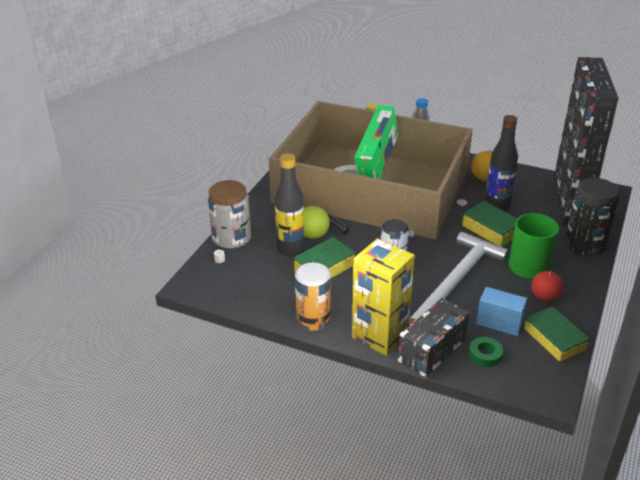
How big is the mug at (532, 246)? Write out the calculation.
Actual size ≈ 13.6 cm
Edge pixels: (526, 277), (539, 214)
Size in the image = sqrt((539 - 526)^2 + (277 - 214)^2) = 64 px
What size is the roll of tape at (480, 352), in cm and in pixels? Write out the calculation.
Actual size ≈ 6.0 cm
Edge pixels: (469, 352), (502, 352)
Size in the image = 502 - 469 = 33 px
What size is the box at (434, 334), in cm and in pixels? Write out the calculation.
Actual size ≈ 14.7 cm
Edge pixels: (405, 364), (461, 308)
Size in the image = sqrt((461 - 405)^2 + (364 - 308)^2) = 79 px
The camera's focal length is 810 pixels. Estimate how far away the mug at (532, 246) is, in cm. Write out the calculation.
Distance = focal length * actual size / size in the image = 810 * 13.6 / 64 = 172.1 cm
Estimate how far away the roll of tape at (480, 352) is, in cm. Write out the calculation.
Distance = focal length * actual size / size in the image = 810 * 6.0 / 33 = 147.3 cm
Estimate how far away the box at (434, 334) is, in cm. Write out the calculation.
Distance = focal length * actual size / size in the image = 810 * 14.7 / 79 = 150.7 cm
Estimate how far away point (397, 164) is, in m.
2.029
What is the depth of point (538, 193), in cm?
192.8
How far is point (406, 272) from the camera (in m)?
1.431
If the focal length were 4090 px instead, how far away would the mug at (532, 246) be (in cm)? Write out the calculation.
Distance = focal length * actual size / size in the image = 4090 * 13.6 / 64 = 869.1 cm
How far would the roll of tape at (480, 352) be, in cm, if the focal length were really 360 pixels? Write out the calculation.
Distance = focal length * actual size / size in the image = 360 * 6.0 / 33 = 65.5 cm
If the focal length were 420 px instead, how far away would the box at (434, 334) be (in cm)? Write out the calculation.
Distance = focal length * actual size / size in the image = 420 * 14.7 / 79 = 78.2 cm
